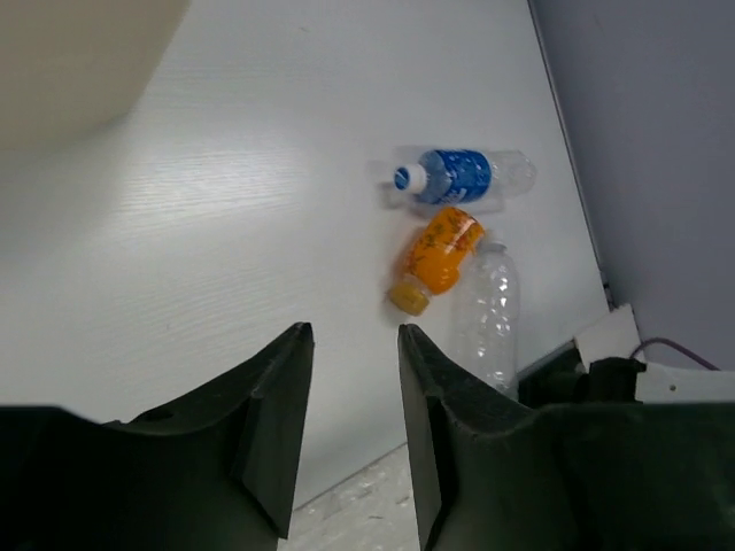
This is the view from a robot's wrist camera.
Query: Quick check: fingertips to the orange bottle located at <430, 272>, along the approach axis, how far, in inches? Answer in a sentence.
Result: Looking down the gripper's axis, the fingertips are behind the orange bottle located at <430, 272> by 8.6 in.
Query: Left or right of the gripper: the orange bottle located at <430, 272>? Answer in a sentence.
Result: From the hand's current position, the orange bottle located at <430, 272> is to the right.
